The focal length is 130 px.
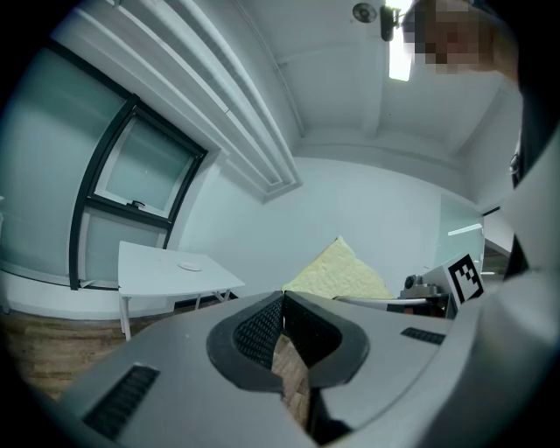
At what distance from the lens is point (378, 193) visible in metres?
1.302

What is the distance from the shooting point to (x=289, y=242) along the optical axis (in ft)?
5.150

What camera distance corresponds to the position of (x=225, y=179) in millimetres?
1299

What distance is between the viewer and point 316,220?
152.0 centimetres

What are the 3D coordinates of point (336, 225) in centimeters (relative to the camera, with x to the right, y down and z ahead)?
(61.6, 1.3, 141.3)

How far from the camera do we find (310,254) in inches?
56.81

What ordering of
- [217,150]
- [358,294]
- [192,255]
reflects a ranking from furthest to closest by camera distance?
1. [217,150]
2. [192,255]
3. [358,294]

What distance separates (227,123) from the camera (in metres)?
1.011

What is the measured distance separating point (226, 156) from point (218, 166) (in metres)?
0.141

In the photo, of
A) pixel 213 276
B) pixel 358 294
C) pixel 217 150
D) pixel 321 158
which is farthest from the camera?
pixel 321 158

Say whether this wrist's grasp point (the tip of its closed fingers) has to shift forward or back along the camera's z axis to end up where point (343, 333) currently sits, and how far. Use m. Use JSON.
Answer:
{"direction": "back", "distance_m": 0.062}

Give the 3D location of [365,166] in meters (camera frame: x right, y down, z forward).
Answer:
(1.073, -0.737, 1.446)

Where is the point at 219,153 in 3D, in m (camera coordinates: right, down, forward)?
(-0.595, -0.678, 1.109)

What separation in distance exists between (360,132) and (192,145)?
89.16 inches

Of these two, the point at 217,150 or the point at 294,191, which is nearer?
the point at 217,150

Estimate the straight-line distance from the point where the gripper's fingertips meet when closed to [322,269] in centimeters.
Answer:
5.8

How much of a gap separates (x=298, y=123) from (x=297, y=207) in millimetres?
1440

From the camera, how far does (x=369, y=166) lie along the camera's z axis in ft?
4.671

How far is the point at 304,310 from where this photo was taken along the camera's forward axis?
0.266 ft

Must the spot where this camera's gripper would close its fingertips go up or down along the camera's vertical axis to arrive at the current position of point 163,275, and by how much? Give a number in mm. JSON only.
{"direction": "down", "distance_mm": 223}

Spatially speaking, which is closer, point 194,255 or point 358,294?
point 358,294

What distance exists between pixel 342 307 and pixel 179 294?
2.411ft

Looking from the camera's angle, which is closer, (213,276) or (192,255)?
(213,276)

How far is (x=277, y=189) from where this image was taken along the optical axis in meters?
1.871

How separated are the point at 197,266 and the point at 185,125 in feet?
3.855

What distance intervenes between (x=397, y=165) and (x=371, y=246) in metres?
1.116

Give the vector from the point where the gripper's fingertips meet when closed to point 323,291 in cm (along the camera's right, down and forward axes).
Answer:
(4.0, 2.5, 2.9)
